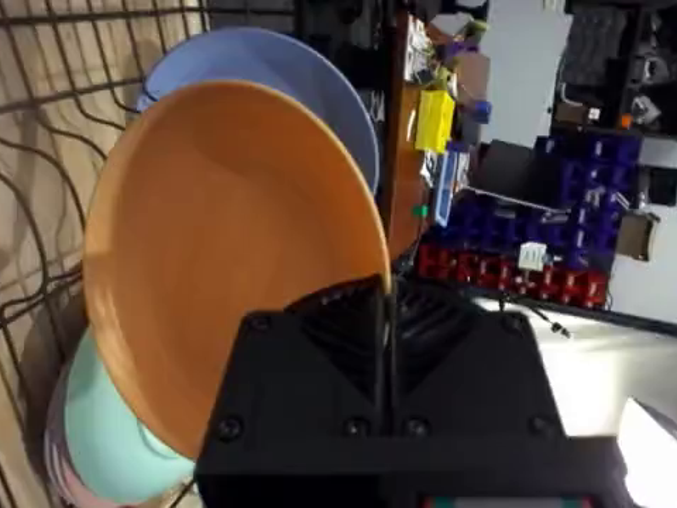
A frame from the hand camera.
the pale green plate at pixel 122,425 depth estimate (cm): 33.8
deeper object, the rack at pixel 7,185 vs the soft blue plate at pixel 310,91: soft blue plate
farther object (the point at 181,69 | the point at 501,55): point at 501,55
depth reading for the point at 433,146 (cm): 148.5
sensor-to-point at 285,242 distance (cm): 22.8
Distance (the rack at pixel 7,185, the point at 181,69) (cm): 12.8
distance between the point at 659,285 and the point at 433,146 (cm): 308.4
